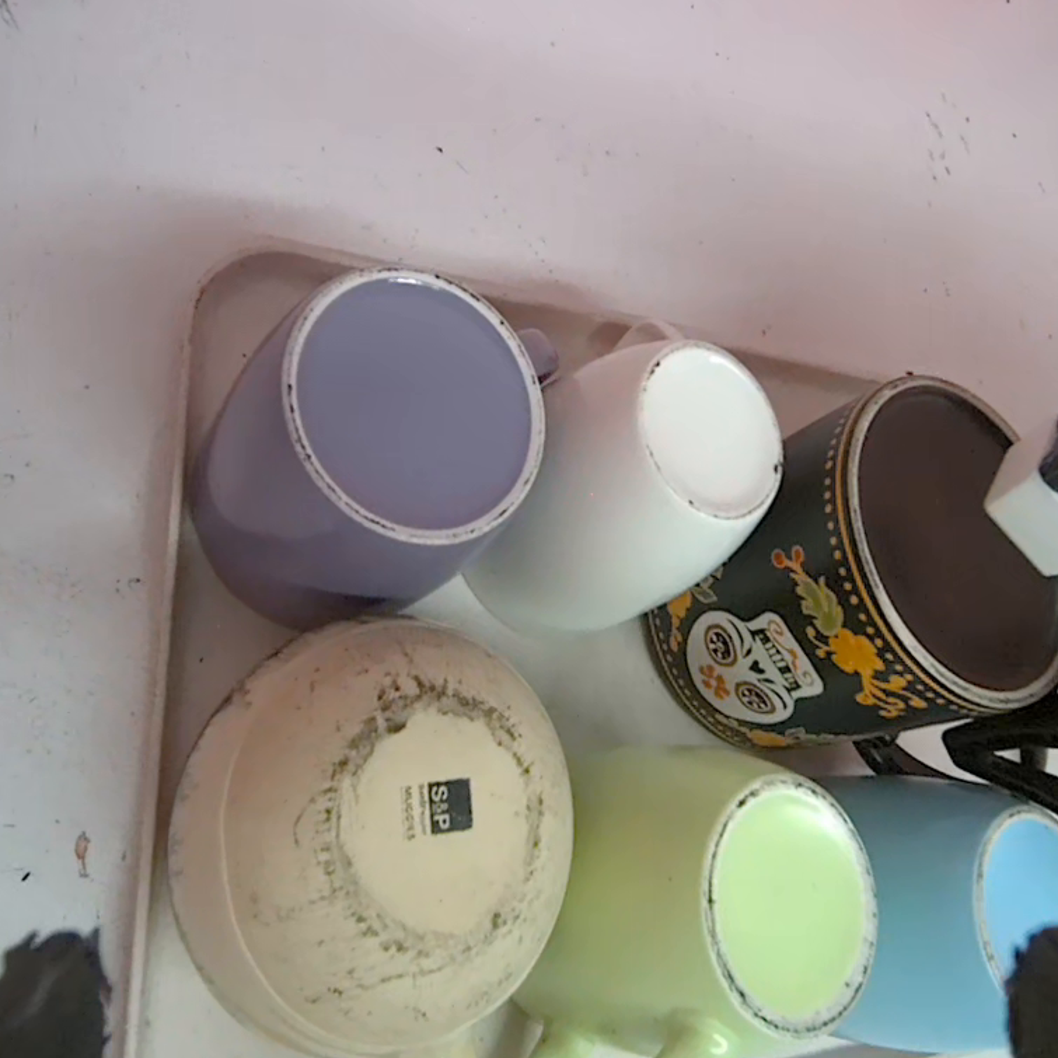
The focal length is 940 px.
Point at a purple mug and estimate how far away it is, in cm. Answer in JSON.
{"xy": [372, 428], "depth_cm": 23.9}
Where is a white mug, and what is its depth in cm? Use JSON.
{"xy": [663, 492], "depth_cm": 26.0}
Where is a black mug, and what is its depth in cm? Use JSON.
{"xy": [805, 634], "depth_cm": 29.2}
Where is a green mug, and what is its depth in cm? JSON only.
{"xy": [733, 910], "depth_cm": 22.9}
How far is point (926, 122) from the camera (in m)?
0.578
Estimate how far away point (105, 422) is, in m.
0.293
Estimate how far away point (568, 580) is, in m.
0.298
